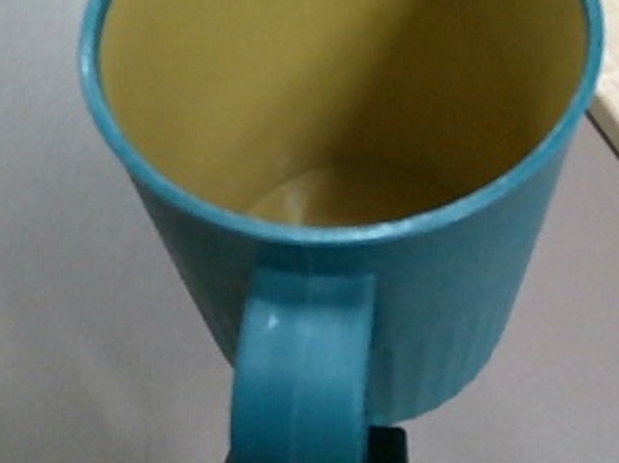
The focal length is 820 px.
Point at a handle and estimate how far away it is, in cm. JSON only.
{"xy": [303, 361], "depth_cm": 11.2}
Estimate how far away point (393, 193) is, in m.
0.219
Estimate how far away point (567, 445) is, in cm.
33.5
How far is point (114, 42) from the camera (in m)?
0.135
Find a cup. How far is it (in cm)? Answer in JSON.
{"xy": [345, 47], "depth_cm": 18.8}
